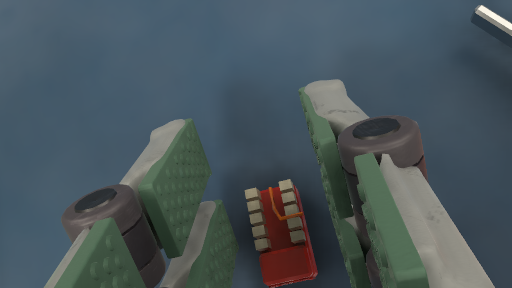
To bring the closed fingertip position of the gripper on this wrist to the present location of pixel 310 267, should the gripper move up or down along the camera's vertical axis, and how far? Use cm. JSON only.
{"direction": "down", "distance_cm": 2.3}

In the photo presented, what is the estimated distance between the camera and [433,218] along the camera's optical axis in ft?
0.210

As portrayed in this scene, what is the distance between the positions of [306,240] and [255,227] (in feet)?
0.059

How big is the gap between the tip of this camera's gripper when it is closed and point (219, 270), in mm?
25

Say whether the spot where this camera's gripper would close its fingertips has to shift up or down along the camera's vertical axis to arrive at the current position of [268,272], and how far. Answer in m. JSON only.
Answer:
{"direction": "down", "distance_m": 0.025}

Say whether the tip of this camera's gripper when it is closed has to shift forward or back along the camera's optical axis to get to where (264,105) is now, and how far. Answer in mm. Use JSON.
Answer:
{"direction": "forward", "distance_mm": 52}

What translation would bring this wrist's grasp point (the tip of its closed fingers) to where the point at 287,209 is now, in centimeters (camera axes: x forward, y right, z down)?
(1.7, 0.7, 0.5)

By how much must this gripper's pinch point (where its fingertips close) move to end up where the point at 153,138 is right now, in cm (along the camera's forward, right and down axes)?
(0.1, -3.3, -1.8)

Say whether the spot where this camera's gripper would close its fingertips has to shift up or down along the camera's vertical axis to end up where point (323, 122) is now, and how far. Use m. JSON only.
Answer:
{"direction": "up", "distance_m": 0.021}

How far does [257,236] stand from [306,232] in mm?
18

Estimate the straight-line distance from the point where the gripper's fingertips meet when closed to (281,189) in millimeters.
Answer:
20

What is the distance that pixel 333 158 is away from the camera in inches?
3.64

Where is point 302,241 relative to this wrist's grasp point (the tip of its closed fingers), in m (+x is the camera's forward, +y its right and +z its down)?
(0.019, 0.013, 0.016)

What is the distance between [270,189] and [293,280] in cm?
3.1

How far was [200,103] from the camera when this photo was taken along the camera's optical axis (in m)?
0.187

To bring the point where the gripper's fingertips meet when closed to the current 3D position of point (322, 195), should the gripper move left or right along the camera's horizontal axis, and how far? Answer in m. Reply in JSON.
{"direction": "right", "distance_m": 0.022}

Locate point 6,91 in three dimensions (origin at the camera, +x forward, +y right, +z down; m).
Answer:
(0.210, -0.120, -0.025)

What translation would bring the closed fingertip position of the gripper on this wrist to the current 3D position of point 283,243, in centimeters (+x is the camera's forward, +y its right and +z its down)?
(2.1, 0.6, 1.7)

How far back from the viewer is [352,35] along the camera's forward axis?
0.596 feet

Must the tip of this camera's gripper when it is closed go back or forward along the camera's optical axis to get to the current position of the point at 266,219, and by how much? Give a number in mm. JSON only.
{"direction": "forward", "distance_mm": 24}
